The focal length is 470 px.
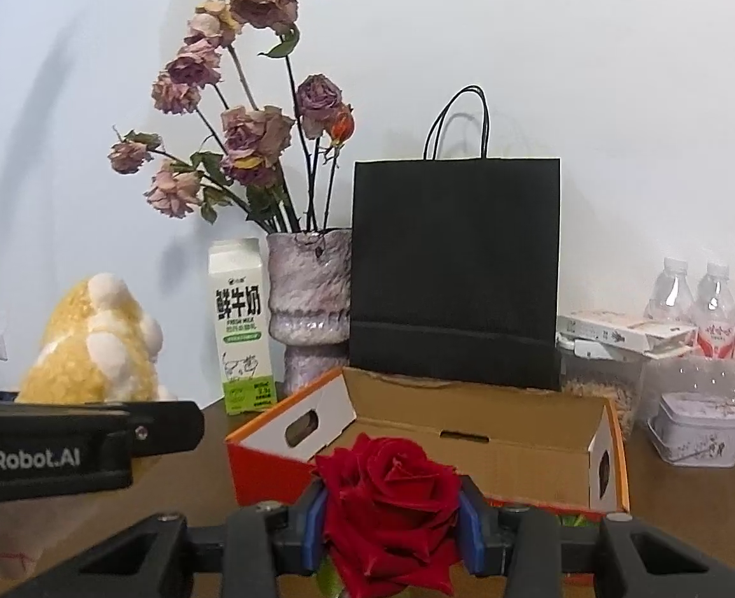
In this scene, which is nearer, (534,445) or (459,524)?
(459,524)

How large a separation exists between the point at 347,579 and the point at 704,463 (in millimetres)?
510

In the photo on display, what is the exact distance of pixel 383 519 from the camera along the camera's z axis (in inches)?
4.35

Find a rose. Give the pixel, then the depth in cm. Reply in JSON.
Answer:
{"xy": [392, 511], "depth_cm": 11.1}

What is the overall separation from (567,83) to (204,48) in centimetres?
45.1

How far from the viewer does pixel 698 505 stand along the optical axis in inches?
13.60

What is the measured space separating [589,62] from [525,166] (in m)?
0.225

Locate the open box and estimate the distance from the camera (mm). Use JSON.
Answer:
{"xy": [494, 450], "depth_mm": 498}

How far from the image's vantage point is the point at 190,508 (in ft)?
1.309

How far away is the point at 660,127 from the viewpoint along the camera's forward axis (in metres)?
0.508

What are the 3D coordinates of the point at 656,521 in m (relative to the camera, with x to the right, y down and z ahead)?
(0.264, 0.193, 0.337)

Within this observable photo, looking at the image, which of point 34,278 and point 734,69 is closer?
point 734,69

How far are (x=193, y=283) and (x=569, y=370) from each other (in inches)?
25.93

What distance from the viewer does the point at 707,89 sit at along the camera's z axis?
468 millimetres

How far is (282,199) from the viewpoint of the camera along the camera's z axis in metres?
0.586

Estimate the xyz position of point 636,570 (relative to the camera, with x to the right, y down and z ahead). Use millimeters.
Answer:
(43, 42, 58)

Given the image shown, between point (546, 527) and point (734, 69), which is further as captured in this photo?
point (734, 69)

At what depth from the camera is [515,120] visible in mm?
586

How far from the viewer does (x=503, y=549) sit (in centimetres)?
8.5
